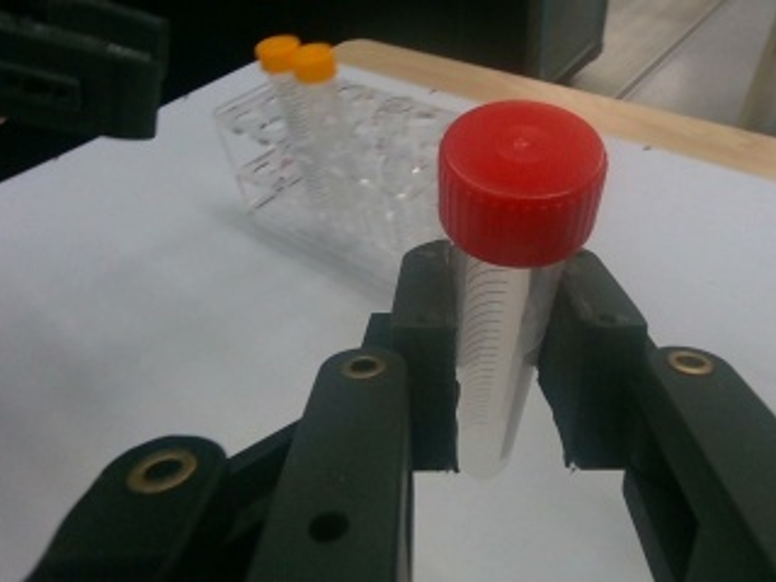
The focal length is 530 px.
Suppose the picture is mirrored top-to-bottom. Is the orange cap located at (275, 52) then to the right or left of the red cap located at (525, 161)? left
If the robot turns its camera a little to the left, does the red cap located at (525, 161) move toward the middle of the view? no
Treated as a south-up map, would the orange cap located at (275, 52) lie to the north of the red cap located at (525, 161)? no
